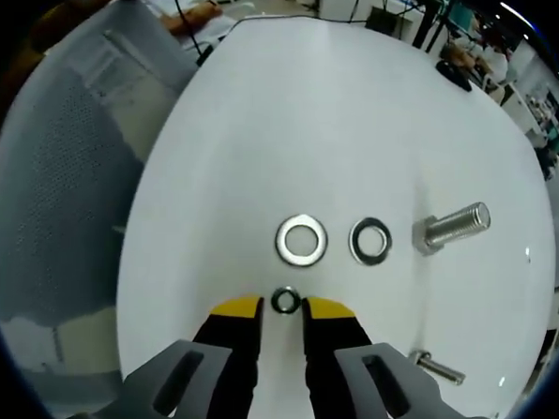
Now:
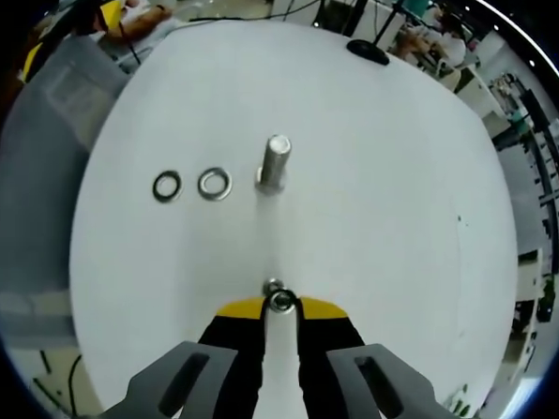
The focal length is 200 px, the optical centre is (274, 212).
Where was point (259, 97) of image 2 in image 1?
[393, 121]
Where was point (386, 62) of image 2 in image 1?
[469, 88]
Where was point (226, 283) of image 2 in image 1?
hidden
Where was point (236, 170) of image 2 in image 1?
[393, 222]
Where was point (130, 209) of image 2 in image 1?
[233, 270]
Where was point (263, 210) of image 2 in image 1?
[419, 276]
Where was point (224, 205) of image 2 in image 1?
[382, 272]
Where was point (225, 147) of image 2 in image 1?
[375, 187]
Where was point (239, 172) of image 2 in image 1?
[396, 226]
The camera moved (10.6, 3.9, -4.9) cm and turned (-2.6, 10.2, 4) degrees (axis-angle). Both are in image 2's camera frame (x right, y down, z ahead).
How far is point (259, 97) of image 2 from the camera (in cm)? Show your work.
In image 1: (393, 121)
Lens distortion: too large to triangulate
Estimated depth: about 23.0 cm
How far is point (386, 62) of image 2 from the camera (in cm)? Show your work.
In image 1: (469, 88)
Lens distortion: too large to triangulate
Estimated depth: about 30.6 cm
